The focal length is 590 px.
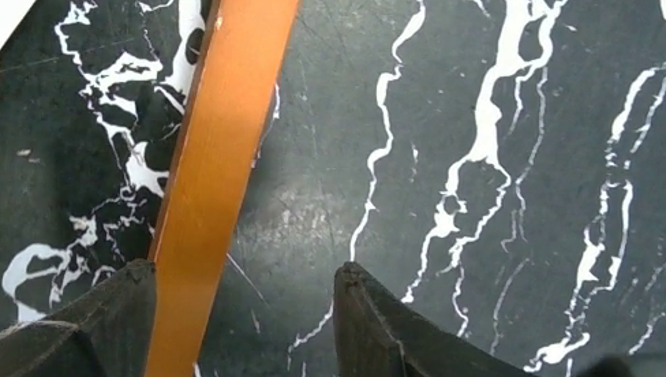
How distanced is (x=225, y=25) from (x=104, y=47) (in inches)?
1.47

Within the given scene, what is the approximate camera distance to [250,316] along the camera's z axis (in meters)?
0.198

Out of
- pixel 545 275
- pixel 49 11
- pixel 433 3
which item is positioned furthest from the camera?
pixel 545 275

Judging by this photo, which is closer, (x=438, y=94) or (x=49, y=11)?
(x=49, y=11)

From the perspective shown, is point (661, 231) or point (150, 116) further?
point (661, 231)

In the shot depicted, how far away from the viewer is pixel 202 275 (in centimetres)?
16.6

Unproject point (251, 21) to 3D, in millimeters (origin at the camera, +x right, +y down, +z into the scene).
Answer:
(-21, -42, 149)

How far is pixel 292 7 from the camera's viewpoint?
0.151 m

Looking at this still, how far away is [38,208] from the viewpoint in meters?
0.165

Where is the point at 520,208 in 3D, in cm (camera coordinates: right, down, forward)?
(6.5, 0.7, 21.7)

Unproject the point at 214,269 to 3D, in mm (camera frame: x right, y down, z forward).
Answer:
(-34, 23, 166)

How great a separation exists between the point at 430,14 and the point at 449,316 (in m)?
0.108

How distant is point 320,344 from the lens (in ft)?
0.687

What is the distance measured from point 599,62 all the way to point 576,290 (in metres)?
0.086

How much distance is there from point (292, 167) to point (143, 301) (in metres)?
0.073

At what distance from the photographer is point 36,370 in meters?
0.074

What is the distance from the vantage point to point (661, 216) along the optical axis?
9.34 inches

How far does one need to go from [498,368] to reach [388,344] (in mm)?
16

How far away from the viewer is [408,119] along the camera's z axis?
0.193 m

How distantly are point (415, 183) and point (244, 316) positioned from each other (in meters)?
0.072

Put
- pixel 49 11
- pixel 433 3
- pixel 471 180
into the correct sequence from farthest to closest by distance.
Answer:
1. pixel 471 180
2. pixel 433 3
3. pixel 49 11

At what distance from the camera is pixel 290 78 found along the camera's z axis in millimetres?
177

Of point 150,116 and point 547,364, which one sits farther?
point 547,364
